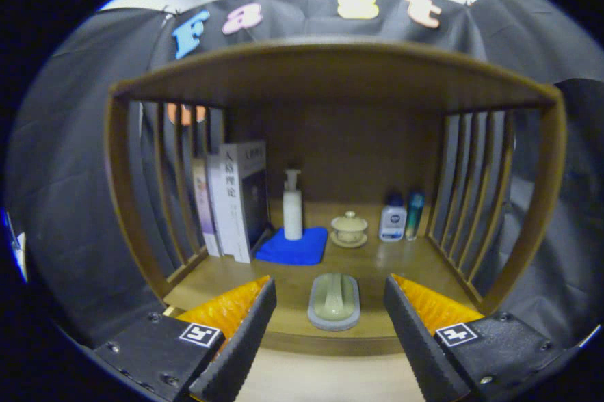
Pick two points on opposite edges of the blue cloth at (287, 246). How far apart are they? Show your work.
Actual size: about 13.9 cm
Opposite edges: (262, 246), (324, 246)
Size in pixels = 324 - 262 = 62 px
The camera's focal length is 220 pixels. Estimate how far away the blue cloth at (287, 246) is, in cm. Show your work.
Distance from the camera = focal length * actual size / size in pixels = 220 * 13.9 / 62 = 49.3 cm
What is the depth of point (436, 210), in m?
0.529
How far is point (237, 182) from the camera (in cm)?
36.4
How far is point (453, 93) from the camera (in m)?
0.268
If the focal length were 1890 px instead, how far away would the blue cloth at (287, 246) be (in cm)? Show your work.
Distance from the camera = focal length * actual size / size in pixels = 1890 * 13.9 / 62 = 423.7 cm
